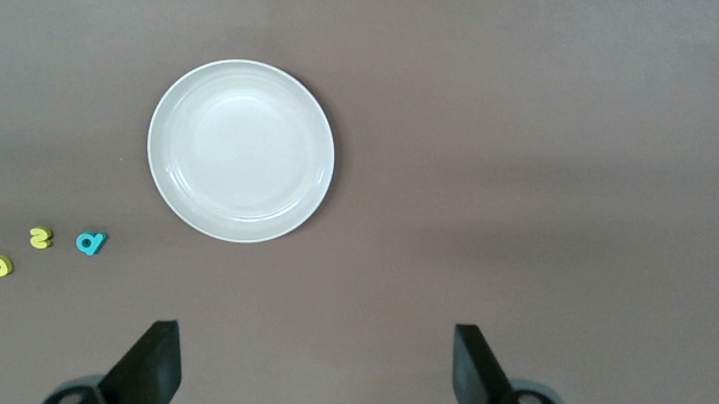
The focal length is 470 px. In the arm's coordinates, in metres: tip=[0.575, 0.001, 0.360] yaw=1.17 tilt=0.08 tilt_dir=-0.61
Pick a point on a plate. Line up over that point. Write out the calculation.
Plate: at (240, 138)
Where the gripper would land: (343, 157)
Gap right in the image ≈ -0.112 m
Gap up in the image ≈ 0.024 m
Image right, in the arm's axes = (cos(yaw), sin(yaw)) = (cos(1.17), sin(1.17)) = (0.390, 0.921)
Image up, in the arm's axes = (-sin(yaw), cos(yaw)) = (-0.921, 0.390)
Move = gap right × image right + gap up × image up = -0.112 × (0.390, 0.921) + 0.024 × (-0.921, 0.390) = (-0.066, -0.094) m
Goal = tip + move = (0.575, 0.001) + (-0.066, -0.094) = (0.509, -0.093) m
Distance to move = √((-0.066)² + (-0.094)²) = 0.115 m
Lined up already (within 0.02 m)? 0.115 ≥ 0.02, so no
